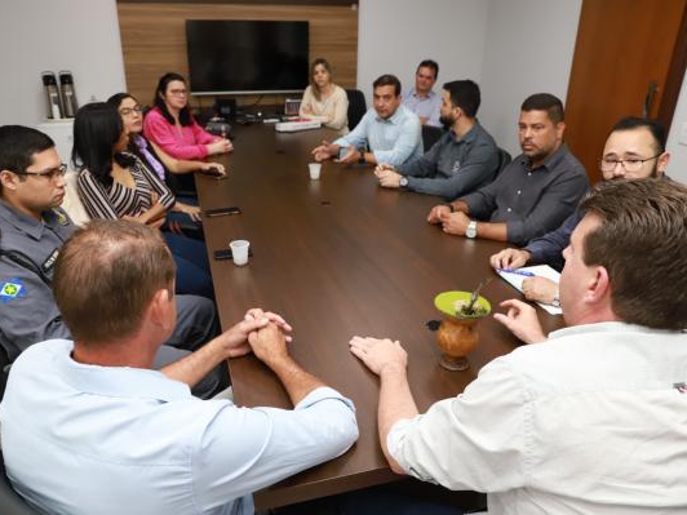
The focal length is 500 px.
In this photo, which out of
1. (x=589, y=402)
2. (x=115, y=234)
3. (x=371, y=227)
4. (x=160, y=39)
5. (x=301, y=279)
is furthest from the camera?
(x=160, y=39)

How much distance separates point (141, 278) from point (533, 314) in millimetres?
1038

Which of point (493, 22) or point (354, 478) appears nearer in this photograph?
point (354, 478)

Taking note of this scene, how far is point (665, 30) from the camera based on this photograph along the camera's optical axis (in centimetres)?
330

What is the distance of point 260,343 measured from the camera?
128 cm

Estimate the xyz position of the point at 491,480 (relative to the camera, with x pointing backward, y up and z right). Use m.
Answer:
(-0.83, -0.37, 0.24)

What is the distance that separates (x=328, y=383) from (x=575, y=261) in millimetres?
607

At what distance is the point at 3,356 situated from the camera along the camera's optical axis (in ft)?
4.83

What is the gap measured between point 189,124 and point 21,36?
212cm

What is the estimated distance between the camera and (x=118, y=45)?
4.83 m

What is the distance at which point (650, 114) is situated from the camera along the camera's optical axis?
3.46 metres

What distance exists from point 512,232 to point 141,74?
430 cm

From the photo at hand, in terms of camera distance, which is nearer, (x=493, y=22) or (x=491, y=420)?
(x=491, y=420)

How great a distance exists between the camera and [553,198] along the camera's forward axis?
225 cm

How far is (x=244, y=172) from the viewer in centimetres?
304

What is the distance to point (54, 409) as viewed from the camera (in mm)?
808

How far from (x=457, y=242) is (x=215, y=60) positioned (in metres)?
4.03

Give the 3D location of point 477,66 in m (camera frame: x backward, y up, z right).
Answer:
(-5.88, 2.22, 1.55)

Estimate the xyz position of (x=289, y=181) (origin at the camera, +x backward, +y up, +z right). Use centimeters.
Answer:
(-285, 43, -31)

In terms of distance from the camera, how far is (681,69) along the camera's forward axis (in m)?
3.23

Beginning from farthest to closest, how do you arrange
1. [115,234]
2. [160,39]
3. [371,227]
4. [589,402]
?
1. [160,39]
2. [371,227]
3. [115,234]
4. [589,402]

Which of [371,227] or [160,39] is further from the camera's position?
[160,39]

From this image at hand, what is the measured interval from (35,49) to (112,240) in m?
4.72
